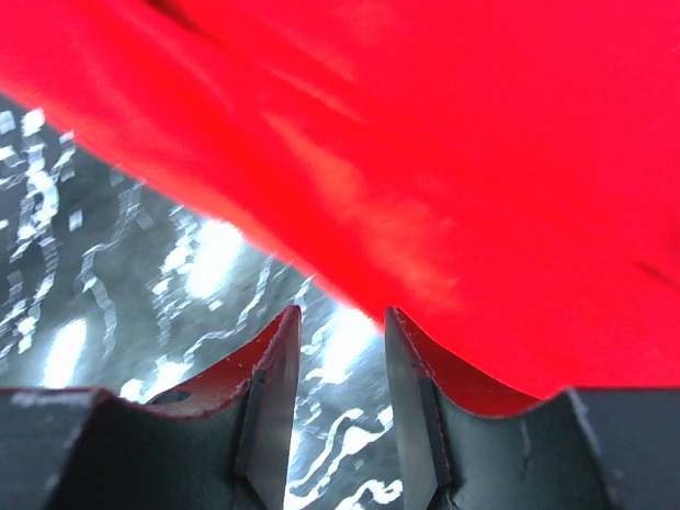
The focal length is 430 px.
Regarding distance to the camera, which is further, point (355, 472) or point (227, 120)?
point (355, 472)

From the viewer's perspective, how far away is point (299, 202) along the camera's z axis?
23.0cm

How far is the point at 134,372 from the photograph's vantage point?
291mm

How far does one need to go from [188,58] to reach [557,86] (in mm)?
178

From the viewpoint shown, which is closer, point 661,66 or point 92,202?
point 661,66

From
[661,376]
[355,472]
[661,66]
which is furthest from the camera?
[355,472]

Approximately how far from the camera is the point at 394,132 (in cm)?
21.0

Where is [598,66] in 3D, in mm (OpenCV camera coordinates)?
(114, -83, 186)

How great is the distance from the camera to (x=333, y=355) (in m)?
0.255

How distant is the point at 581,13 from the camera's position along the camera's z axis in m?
0.180

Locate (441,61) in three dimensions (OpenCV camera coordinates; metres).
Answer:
(0.047, -0.089, 0.197)

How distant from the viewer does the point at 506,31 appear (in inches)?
7.41

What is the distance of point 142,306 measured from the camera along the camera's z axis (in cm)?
27.4

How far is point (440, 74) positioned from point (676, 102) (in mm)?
103

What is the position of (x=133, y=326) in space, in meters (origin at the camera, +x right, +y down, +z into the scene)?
(-0.135, 0.047, 0.280)

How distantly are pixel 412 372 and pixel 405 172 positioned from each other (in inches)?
5.60

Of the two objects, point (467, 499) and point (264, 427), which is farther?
point (264, 427)

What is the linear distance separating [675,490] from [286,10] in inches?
8.80

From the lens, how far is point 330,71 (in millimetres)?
207

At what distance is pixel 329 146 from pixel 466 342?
12.8 centimetres

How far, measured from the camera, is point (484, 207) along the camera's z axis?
212mm

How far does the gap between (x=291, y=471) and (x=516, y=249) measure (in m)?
0.205

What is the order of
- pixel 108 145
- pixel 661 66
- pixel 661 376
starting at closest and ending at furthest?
pixel 661 66
pixel 661 376
pixel 108 145
